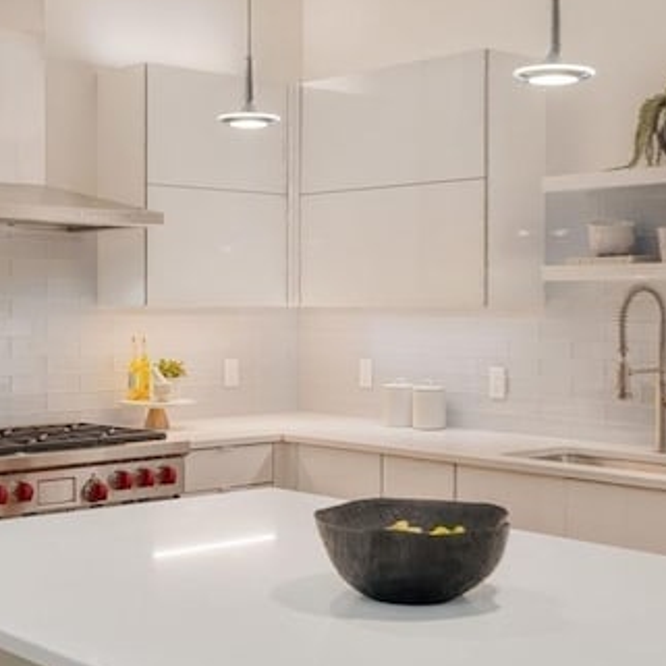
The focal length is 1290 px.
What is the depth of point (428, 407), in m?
5.125
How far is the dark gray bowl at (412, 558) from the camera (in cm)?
208.6
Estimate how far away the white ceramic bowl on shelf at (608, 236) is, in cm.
437.1
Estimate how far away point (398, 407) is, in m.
5.199
